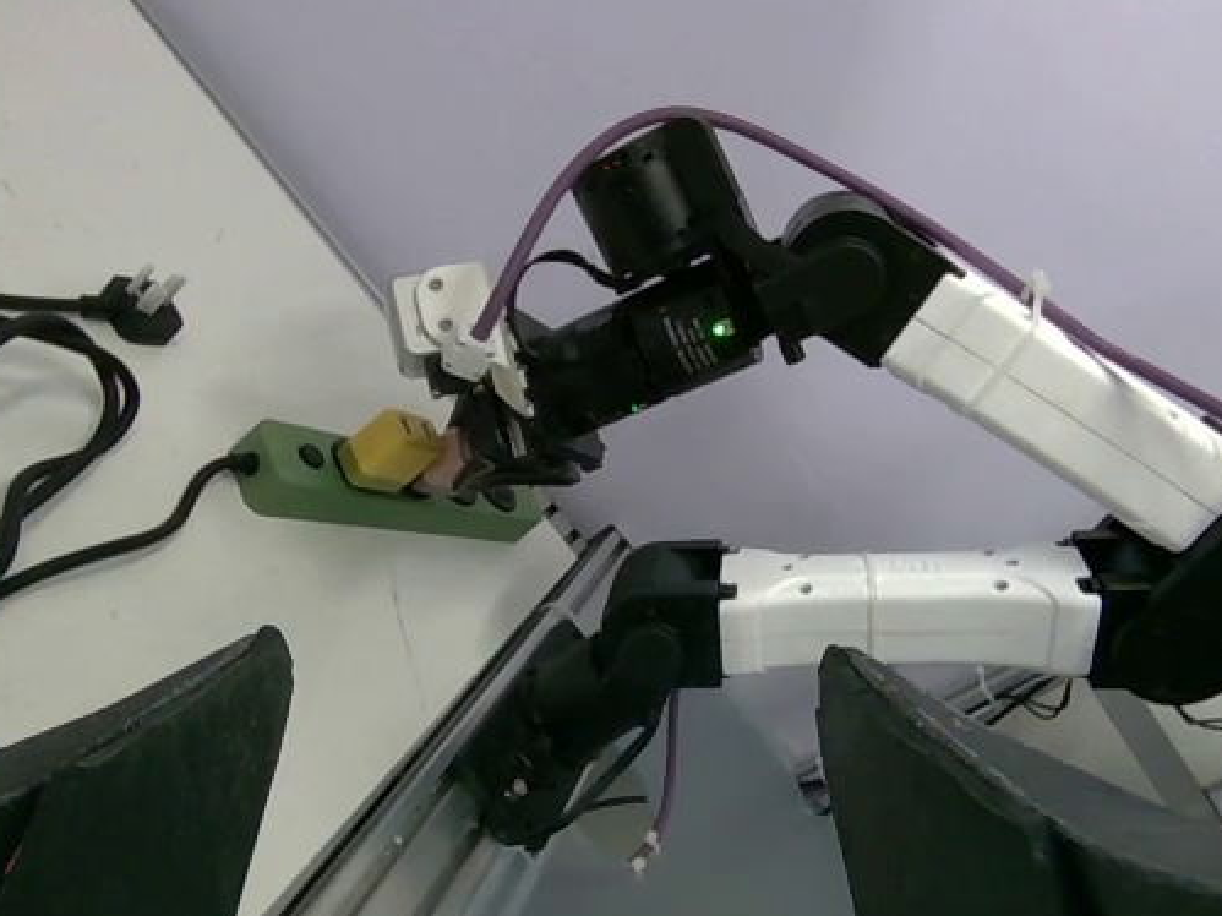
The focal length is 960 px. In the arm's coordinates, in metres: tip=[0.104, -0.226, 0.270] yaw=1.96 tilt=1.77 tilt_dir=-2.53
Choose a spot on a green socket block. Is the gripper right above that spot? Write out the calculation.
Green socket block: pixel (302, 486)
Spot straight below the gripper: below the image
Gap right in the image ≈ 0.014 m
Gap up in the image ≈ 0.332 m
Image right, in the arm's axes = (cos(yaw), sin(yaw)) = (cos(1.96), sin(1.96)) = (-0.379, 0.925)
Image up, in the arm's axes = (-sin(yaw), cos(yaw)) = (-0.925, -0.379)
Move = gap right · image right + gap up · image up = 0.014 · (-0.379, 0.925) + 0.332 · (-0.925, -0.379) = (-0.312, -0.113) m
Target = tip + move = (0.104, -0.226) + (-0.312, -0.113) = (-0.208, -0.339) m
Length of the move = √((-0.312)² + (-0.113)²) = 0.332 m
Lined up (within 0.02 m)? 0.332 ≥ 0.02, so no
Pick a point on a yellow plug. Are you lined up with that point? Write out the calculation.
Yellow plug: pixel (393, 444)
Spot straight below the gripper: below the image
Gap right in the image ≈ 0.036 m
Gap up in the image ≈ 0.357 m
Image right, in the arm's axes = (cos(yaw), sin(yaw)) = (cos(1.96), sin(1.96)) = (-0.379, 0.925)
Image up, in the arm's axes = (-sin(yaw), cos(yaw)) = (-0.925, -0.379)
Move = gap right · image right + gap up · image up = 0.036 · (-0.379, 0.925) + 0.357 · (-0.925, -0.379) = (-0.344, -0.102) m
Target = tip + move = (0.104, -0.226) + (-0.344, -0.102) = (-0.240, -0.328) m
Length of the move = √((-0.344)² + (-0.102)²) = 0.359 m
Lined up (within 0.02 m)? 0.359 ≥ 0.02, so no
